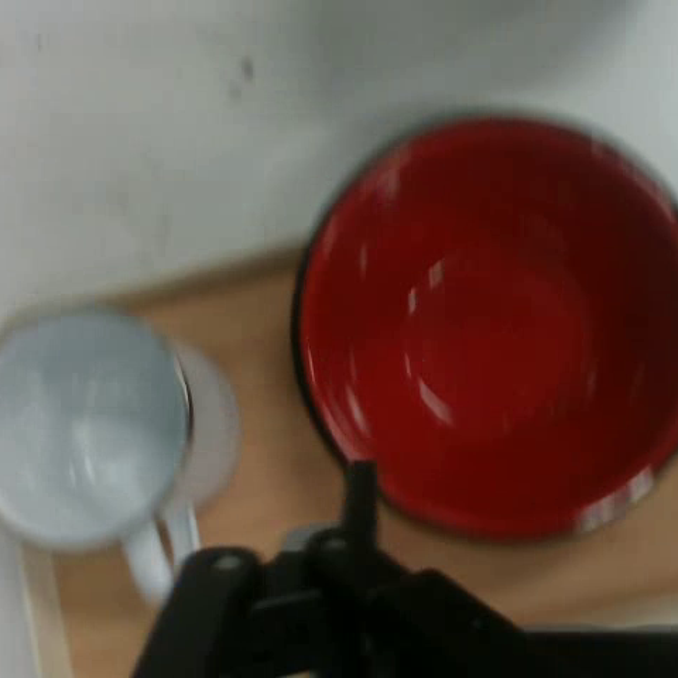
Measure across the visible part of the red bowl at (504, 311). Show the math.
True span ~ 15.3 cm
Edges: (450, 527), (558, 126)
Apparent span = sqrt((558 - 450)**2 + (527 - 126)**2) = 415 px
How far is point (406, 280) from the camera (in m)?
0.363
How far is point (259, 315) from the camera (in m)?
0.388
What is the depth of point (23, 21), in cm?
41.9
